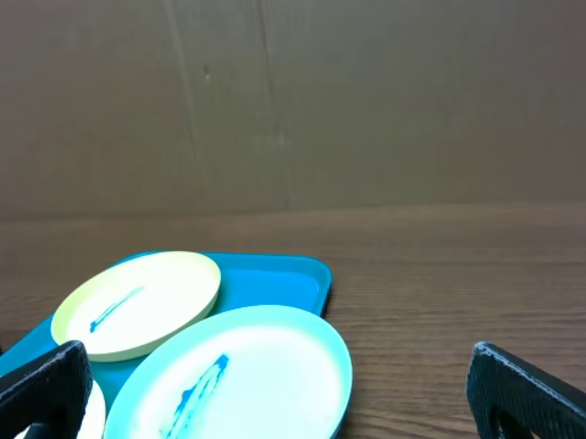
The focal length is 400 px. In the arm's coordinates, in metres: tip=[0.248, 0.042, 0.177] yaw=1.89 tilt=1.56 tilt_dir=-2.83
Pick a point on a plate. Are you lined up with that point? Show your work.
Plate: pixel (247, 378)
Spot straight below the gripper: below the image
Gap right in the image ≈ -0.053 m
Gap up in the image ≈ 0.169 m
Image right, in the arm's axes = (cos(yaw), sin(yaw)) = (cos(1.89), sin(1.89)) = (-0.314, 0.949)
Image up, in the arm's axes = (-sin(yaw), cos(yaw)) = (-0.949, -0.314)
Move = gap right × image right + gap up × image up = -0.053 × (-0.314, 0.949) + 0.169 × (-0.949, -0.314) = (-0.144, -0.103) m
New position = tip + move = (0.248, 0.042) + (-0.144, -0.103) = (0.104, -0.061) m
Length of the move = √((-0.144)² + (-0.103)²) = 0.177 m
Lined up (within 0.02 m)? 0.177 ≥ 0.02, so no
